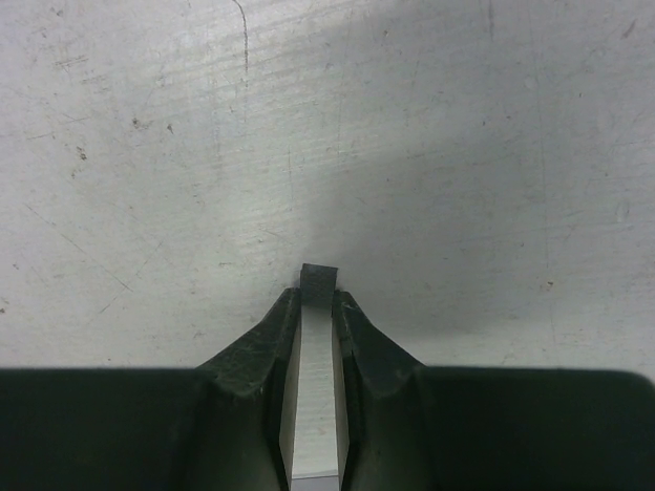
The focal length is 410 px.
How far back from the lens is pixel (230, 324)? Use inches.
6.3

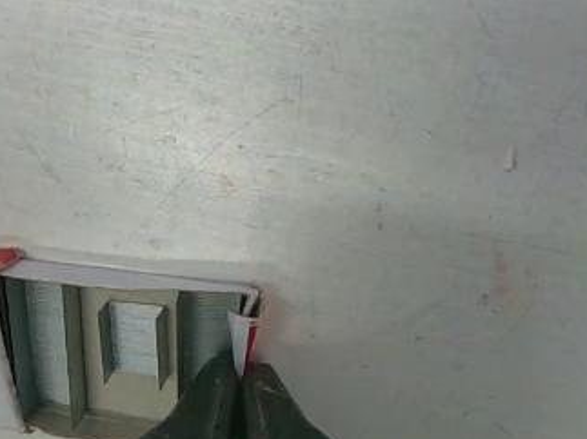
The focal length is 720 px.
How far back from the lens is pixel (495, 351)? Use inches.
5.4

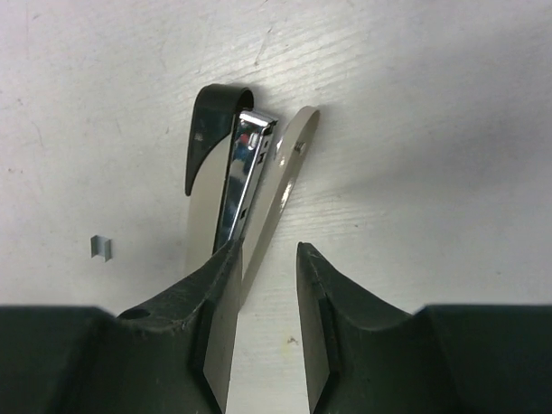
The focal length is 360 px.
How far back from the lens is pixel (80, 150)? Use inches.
9.6

